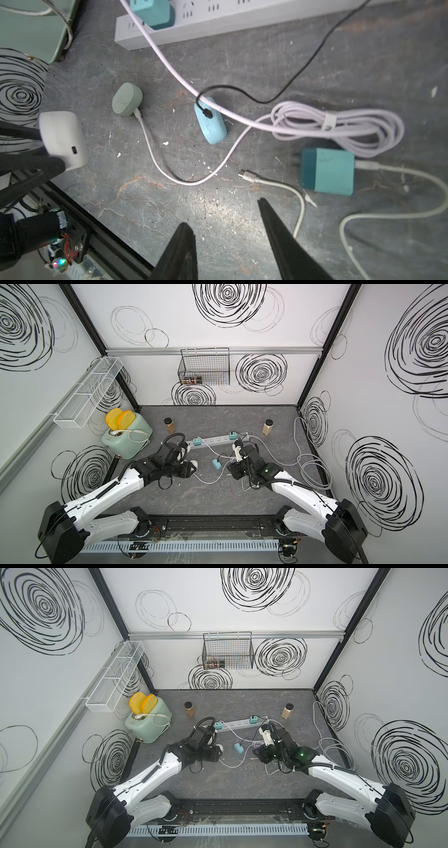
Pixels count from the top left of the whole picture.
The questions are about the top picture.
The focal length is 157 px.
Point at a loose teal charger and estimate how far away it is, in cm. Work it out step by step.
Position in the image: (327, 171)
Endpoints: (325, 192), (328, 148)
Size in pixels = sqrt((328 - 325)^2 + (192 - 148)^2) = 44 px
Actual size ≈ 4.4 cm
Distance = focal length * actual size / size in pixels = 157 * 4.4 / 44 = 15.7 cm
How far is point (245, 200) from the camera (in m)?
0.213
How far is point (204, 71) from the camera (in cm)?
27.5
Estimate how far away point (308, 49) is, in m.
0.223
